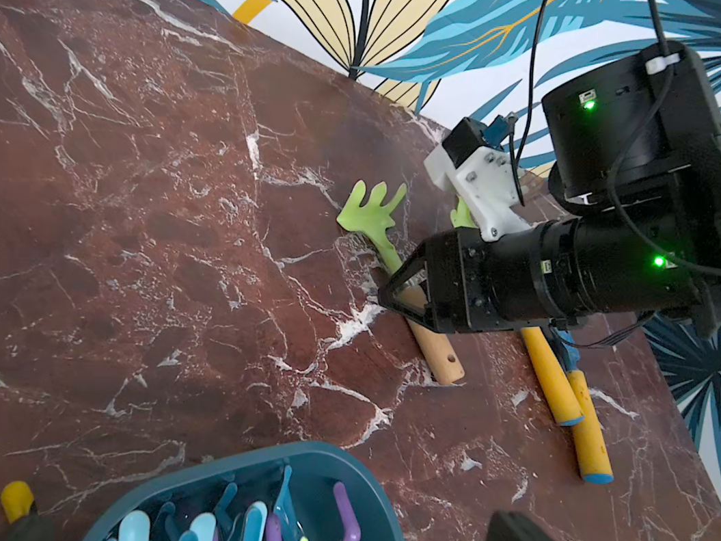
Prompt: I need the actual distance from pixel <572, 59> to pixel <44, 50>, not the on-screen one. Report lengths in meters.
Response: Roughly 0.576 meters.

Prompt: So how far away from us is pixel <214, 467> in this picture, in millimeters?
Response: It's 188 millimeters away.

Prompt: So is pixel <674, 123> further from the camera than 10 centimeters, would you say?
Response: yes

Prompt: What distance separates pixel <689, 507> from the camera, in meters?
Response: Somewhere near 0.610 meters.

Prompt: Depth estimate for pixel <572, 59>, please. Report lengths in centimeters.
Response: About 61.4 centimeters from the camera.

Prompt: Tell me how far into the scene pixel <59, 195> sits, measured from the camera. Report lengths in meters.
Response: It's roughly 0.255 meters from the lens.

